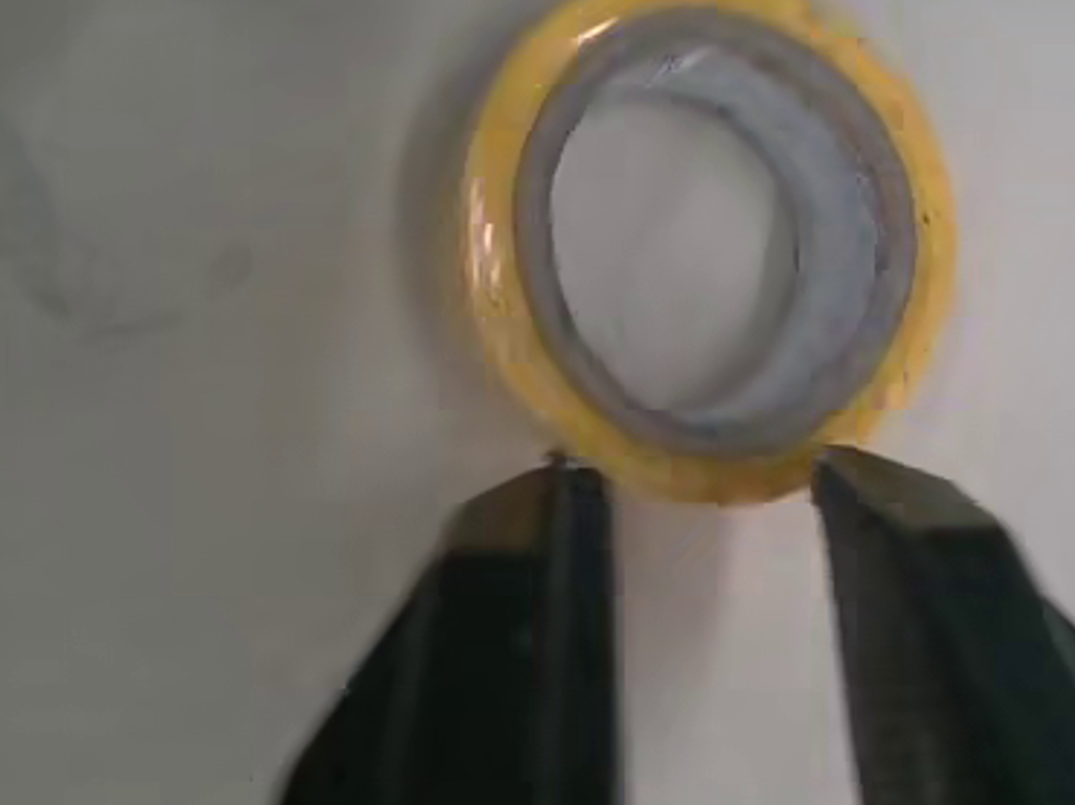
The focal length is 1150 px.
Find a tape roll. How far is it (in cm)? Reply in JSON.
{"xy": [713, 36], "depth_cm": 11.3}
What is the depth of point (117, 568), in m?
0.10
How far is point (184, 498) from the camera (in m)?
0.10
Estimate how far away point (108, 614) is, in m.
0.10
